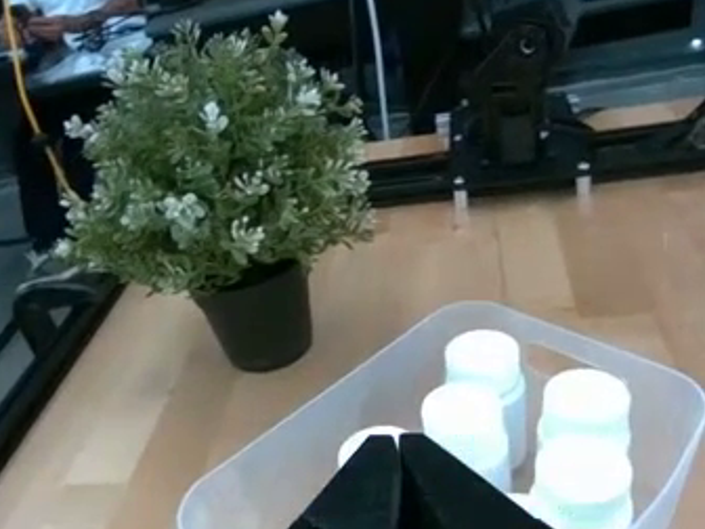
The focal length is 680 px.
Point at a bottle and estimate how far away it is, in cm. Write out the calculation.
Position in the image: (462, 406)
Endpoints: (432, 393), (509, 450)
Size in pixels = sqrt((509 - 432)^2 + (450 - 393)^2) = 96 px
Physical size: about 4.3 cm
Depth = focal length * physical size / size in pixels = 680 * 4.3 / 96 = 30.5 cm
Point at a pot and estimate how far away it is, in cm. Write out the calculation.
Position in the image: (257, 311)
Endpoints: (220, 341), (308, 296)
Size in pixels = sqrt((308 - 220)^2 + (341 - 296)^2) = 99 px
Physical size: about 6.7 cm
Depth = focal length * physical size / size in pixels = 680 * 6.7 / 99 = 46.0 cm
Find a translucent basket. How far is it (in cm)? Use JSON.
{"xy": [252, 496], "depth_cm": 31.5}
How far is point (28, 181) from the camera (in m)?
2.272
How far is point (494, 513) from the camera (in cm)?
7.6
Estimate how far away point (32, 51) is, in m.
2.029
